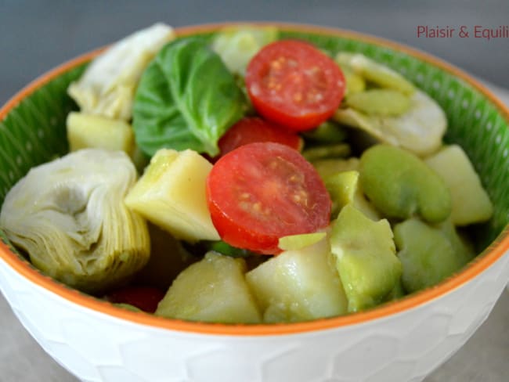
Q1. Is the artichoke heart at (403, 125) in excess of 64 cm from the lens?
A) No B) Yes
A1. A) No

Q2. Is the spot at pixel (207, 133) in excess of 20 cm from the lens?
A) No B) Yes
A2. B) Yes

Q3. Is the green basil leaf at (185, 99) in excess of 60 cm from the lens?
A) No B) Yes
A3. A) No

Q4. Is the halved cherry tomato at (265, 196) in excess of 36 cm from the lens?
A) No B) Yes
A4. A) No

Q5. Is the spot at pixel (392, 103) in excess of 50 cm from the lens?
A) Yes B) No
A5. B) No

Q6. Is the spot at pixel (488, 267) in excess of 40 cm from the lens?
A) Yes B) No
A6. B) No

